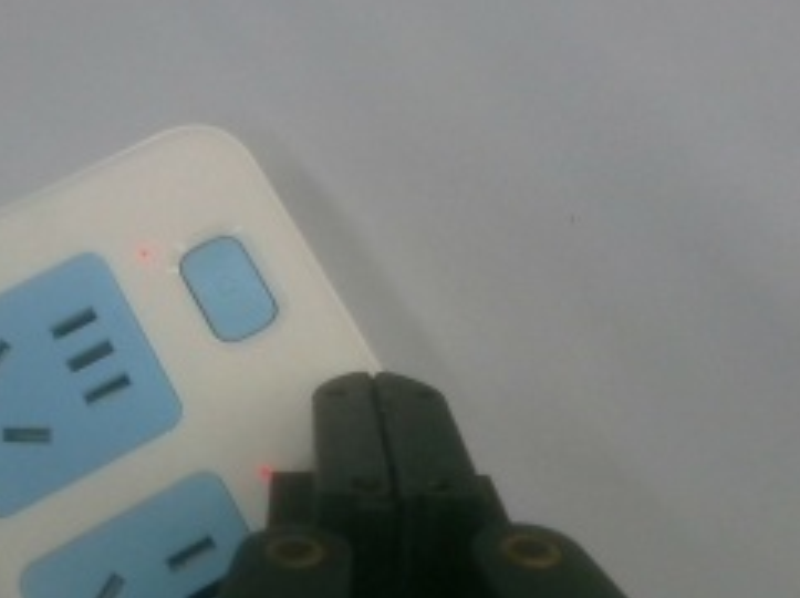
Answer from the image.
To tow the blue switch button at (x=234, y=294) toward the nearer side edge of the picture, do you pull it left?
Yes
Which side of centre, left or right, is the only one the power strip is absent from?
Right
